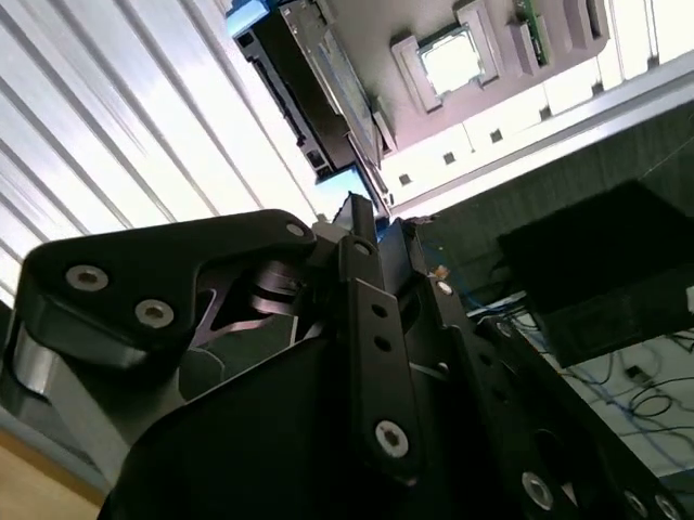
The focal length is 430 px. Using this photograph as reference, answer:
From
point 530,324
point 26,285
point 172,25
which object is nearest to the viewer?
point 26,285

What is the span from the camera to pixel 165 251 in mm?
83

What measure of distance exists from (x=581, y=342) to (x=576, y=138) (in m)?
0.897

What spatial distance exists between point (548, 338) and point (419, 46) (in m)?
0.964

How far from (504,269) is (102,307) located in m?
1.423

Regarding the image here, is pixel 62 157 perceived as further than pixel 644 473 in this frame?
Yes

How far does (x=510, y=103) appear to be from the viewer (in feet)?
1.060

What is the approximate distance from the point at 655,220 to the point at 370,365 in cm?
125.5

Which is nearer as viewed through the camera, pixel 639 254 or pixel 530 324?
pixel 639 254

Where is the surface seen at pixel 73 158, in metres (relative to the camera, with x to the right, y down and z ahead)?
(-0.225, -0.082, 0.351)

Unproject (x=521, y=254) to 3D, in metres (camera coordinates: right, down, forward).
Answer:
(0.511, -0.010, 1.248)

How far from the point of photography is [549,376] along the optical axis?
107 millimetres

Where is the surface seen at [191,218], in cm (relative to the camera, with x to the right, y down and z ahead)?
(-13.7, -3.5, 38.1)

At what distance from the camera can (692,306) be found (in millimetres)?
996

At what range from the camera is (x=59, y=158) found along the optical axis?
0.351 meters

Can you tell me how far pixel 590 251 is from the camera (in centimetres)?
110.4

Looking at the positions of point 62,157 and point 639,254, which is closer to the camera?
point 62,157

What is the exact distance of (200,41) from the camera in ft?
0.996

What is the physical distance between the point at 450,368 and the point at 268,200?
0.302m

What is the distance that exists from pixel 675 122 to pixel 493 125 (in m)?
1.131

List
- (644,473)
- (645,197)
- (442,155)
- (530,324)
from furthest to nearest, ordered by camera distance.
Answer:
(530,324)
(645,197)
(442,155)
(644,473)

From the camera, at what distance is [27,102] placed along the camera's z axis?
327 mm

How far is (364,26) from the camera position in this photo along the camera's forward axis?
0.289 metres
